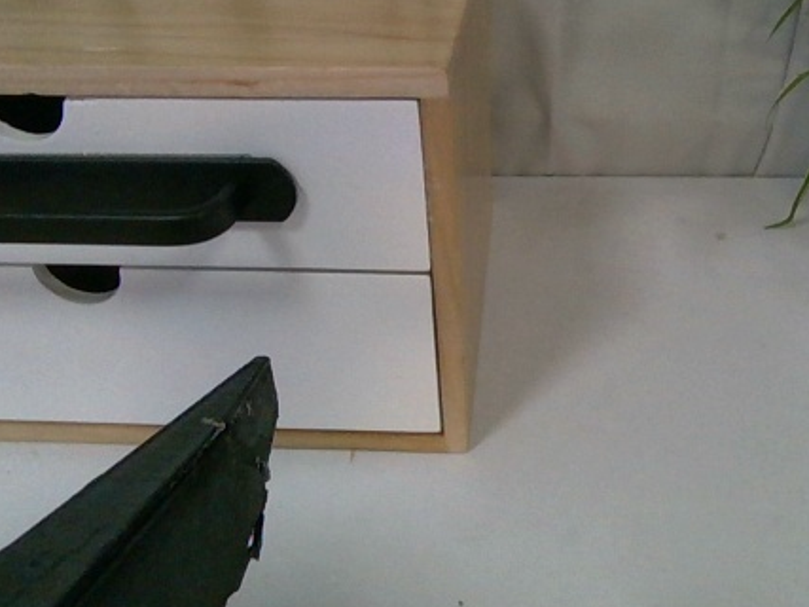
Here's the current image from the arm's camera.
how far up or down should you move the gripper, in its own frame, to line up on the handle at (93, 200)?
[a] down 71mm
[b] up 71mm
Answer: [a] down 71mm
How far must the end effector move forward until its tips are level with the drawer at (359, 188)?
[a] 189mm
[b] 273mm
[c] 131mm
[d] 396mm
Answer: [a] 189mm
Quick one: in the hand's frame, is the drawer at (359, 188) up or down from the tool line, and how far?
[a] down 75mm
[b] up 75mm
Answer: [a] down 75mm
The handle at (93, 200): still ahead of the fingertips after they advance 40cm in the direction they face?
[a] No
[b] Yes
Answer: [a] No
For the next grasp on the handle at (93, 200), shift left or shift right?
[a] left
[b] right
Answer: [a] left
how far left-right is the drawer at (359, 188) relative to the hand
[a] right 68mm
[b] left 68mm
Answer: [b] left 68mm
